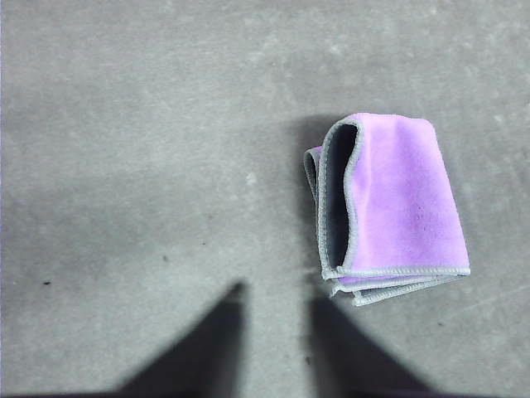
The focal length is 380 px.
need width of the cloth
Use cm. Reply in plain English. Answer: Side to side, the width of the cloth is about 11.0cm.
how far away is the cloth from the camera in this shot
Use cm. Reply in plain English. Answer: The cloth is at a depth of 28.5cm.
